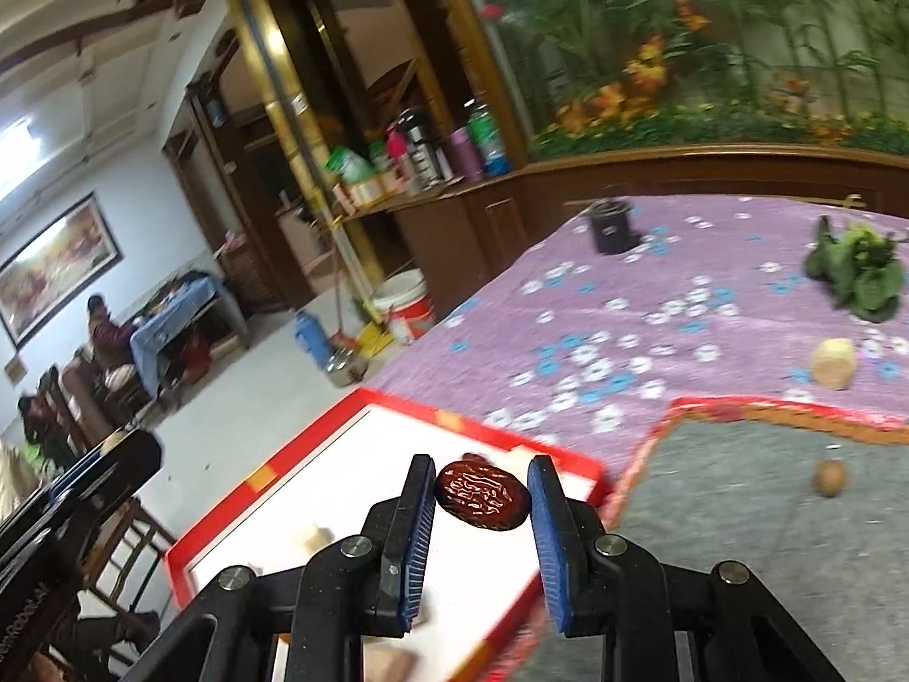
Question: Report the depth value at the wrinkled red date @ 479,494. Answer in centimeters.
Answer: 11.2 centimeters

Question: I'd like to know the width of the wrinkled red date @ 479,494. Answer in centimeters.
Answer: 1.8 centimeters

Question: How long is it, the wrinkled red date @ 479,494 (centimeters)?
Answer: 2.8 centimeters

